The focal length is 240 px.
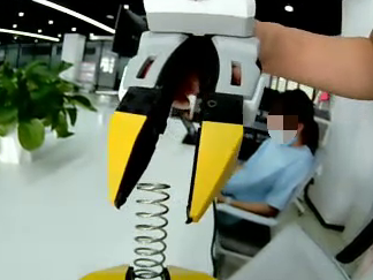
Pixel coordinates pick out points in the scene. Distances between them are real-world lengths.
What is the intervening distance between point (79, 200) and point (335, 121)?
2790 mm

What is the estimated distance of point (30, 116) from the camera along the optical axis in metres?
0.514

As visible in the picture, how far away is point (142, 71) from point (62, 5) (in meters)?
5.926

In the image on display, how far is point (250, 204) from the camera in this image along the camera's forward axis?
1.021 m

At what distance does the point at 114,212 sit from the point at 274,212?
2.496 ft

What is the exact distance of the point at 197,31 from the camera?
158mm

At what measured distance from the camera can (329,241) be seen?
7.010 ft

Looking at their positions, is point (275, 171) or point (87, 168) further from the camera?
point (275, 171)

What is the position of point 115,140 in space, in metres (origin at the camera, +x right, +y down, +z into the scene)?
(-0.036, 0.000, 0.120)

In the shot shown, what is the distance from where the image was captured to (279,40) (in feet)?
0.779

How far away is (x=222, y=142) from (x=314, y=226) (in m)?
2.923

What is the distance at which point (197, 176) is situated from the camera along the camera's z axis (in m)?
0.104

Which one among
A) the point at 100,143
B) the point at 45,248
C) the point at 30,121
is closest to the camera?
the point at 45,248

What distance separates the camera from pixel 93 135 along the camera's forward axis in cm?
98.0

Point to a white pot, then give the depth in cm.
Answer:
(8, 150), 54.3 cm

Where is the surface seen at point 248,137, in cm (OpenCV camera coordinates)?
(73.7, -3.7, 285.6)

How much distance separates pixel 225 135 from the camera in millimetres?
111

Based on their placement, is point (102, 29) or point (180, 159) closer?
point (180, 159)
